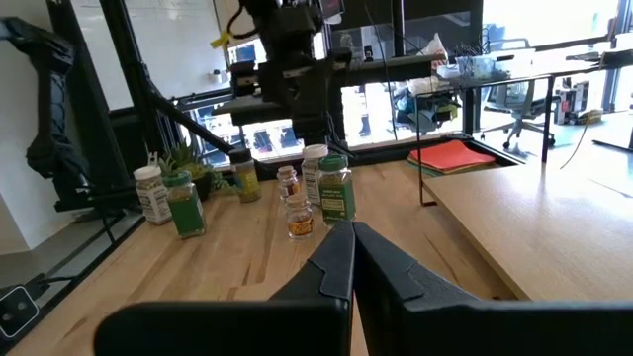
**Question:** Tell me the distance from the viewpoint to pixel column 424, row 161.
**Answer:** Around 680mm.

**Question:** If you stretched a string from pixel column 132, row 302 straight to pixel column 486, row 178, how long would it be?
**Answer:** Estimated: 519mm.

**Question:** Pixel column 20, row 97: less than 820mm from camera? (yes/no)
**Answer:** no

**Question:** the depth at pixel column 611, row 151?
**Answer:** Depth: 2622mm.

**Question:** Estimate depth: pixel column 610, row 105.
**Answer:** Its depth is about 3299mm.

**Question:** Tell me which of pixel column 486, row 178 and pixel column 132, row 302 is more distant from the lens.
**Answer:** Pixel column 486, row 178 is farther.

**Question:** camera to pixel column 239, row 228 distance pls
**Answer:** 547mm from the camera.

